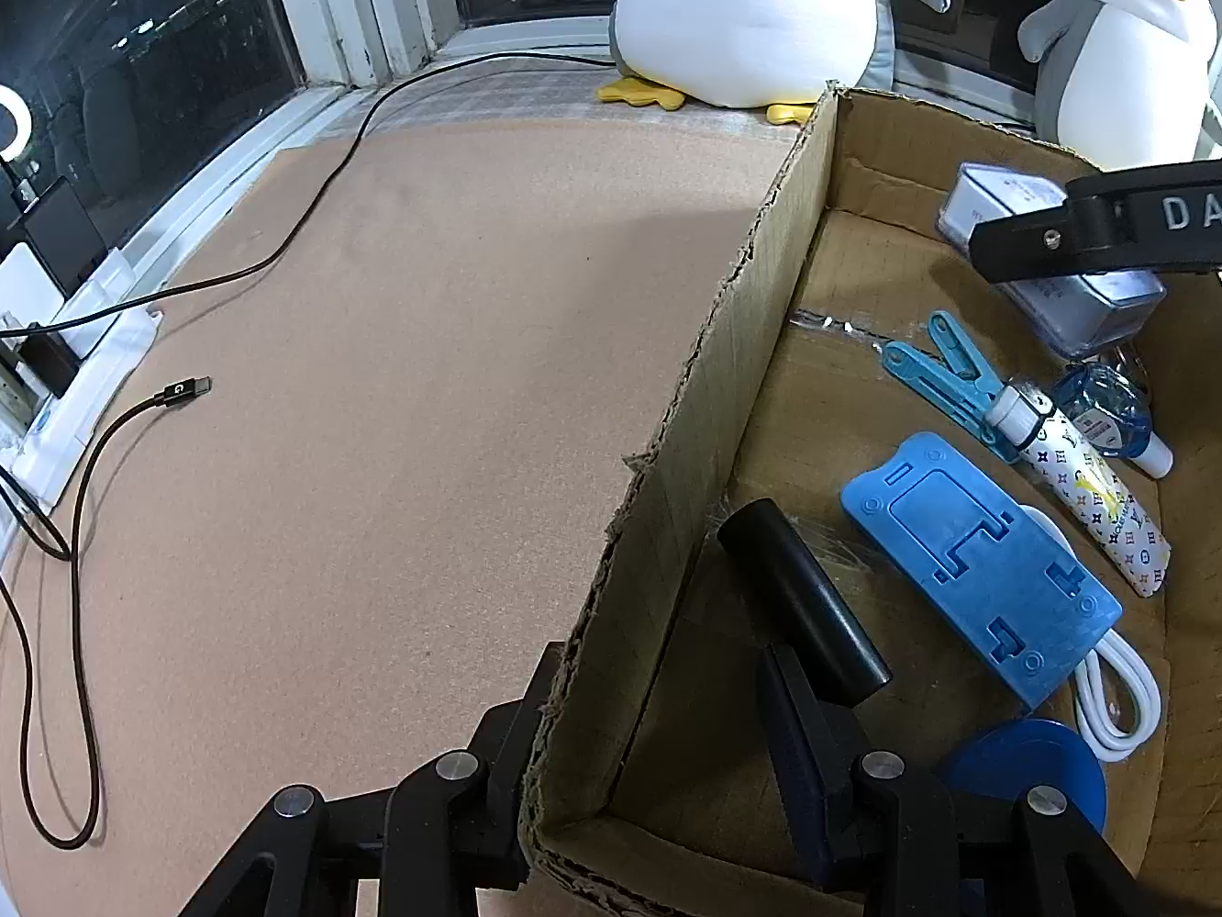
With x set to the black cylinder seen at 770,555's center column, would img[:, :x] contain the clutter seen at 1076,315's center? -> no
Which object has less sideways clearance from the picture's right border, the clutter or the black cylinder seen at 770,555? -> the clutter
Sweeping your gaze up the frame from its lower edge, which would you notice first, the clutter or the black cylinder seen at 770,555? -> the black cylinder
